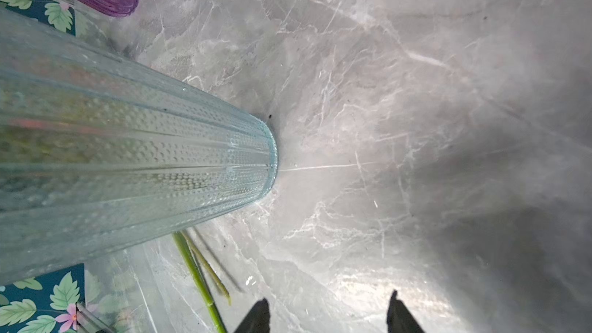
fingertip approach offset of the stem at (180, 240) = 0.15 meters.
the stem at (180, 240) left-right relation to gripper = Left.
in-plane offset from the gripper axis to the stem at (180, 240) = 0.16 meters to the left, 0.10 meters down.
